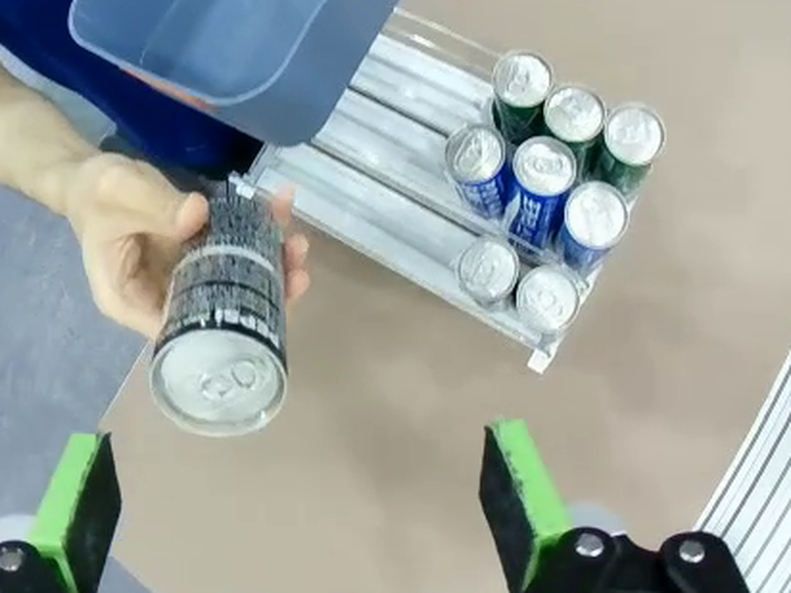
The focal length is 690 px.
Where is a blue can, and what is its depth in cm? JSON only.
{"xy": [542, 171], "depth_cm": 53.1}
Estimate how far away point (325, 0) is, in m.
0.41
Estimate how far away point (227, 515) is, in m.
0.69
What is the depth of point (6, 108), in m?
0.48
